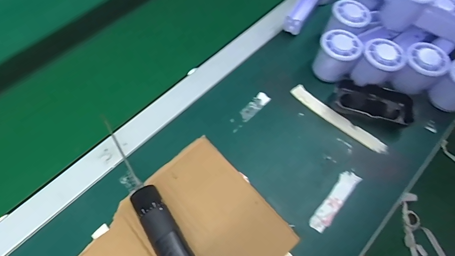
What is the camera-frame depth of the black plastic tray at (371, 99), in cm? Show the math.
Opposite edges: (334, 95), (413, 110)
Real size across the line of sight ≈ 11.8 cm
Size in pixels = √((413 − 334)² + (110 − 95)²) = 80 px
Focal length ≈ 290 px
Distance from the camera = focal length × real size ÷ size in pixels = 290 × 11.8 ÷ 80 = 42.8 cm
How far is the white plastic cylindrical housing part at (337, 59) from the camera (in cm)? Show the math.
Opposite edges: (343, 30), (327, 82)
Real size across the line of sight ≈ 8.2 cm
Size in pixels = √((343 − 327)² + (82 − 30)²) = 54 px
Distance from the camera = focal length × real size ÷ size in pixels = 290 × 8.2 ÷ 54 = 44.0 cm
